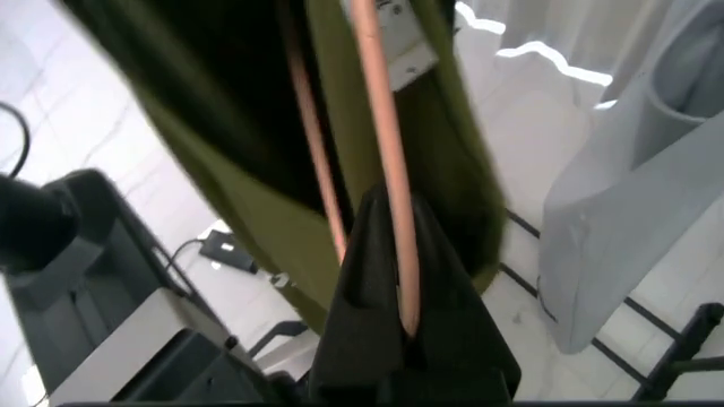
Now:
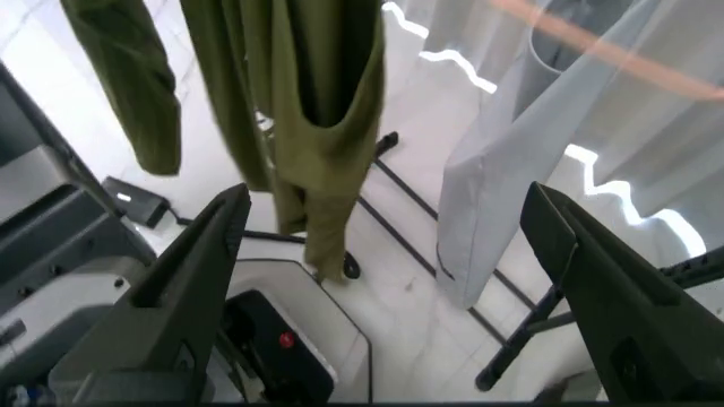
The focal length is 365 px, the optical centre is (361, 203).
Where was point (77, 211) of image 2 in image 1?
[195, 354]
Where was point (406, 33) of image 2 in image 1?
[479, 32]
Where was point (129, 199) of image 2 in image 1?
[232, 248]
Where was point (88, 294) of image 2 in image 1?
out of view
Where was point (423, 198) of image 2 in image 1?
[520, 215]
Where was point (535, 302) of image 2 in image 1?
[678, 330]
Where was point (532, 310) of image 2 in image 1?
[675, 340]
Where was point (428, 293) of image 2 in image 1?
[541, 324]
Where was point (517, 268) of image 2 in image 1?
[649, 289]
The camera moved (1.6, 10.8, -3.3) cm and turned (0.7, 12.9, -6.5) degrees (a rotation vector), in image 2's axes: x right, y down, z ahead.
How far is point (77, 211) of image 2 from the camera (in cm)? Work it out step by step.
In image 1: (195, 354)
Lens distortion: too large to triangulate
Depth by eye: about 30.7 cm
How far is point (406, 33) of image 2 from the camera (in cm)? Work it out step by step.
In image 1: (479, 32)
Lens distortion: small
Without the rotation = (479, 32) rotated by (-0.7, -12.9, 6.5) degrees = (410, 55)
Shift in y = 55 - 33 = 22 px
Pixels from centre = 55 - 203 = -148 px
Depth = (focal length * move down - pixels from centre * move ahead) / shift = (365 * 10.8 - (-148) * (-3.3)) / 22 = (3942 - 488.4) / 22 = 3453.6 / 22 = 157.0 cm
